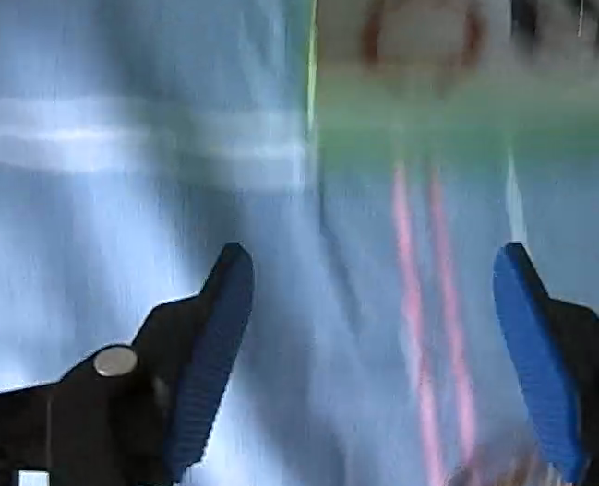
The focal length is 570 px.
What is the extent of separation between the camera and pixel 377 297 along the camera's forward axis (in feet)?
0.691

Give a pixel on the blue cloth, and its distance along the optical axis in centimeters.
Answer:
(48,41), 24.2 centimeters

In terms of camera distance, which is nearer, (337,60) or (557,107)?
(557,107)

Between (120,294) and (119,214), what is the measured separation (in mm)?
32

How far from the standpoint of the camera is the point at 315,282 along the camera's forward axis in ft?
0.699

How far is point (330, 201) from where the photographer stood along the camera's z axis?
0.220m

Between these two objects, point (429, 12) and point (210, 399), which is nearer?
point (210, 399)

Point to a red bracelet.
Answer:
(422, 27)

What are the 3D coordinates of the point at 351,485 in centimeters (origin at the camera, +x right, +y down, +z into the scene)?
(1.6, 9.0, 19.4)

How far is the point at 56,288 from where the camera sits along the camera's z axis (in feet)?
0.713

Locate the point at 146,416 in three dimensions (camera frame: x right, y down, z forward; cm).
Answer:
(-2.2, 2.5, 7.7)

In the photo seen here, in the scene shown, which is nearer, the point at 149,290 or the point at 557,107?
the point at 557,107

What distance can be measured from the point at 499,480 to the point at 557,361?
0.137 m

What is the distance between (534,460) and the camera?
192 millimetres

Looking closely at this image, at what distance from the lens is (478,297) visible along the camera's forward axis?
208 mm

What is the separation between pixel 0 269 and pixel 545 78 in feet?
0.819

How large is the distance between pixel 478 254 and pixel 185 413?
158mm

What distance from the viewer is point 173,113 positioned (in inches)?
9.03

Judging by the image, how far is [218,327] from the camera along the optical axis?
0.318ft
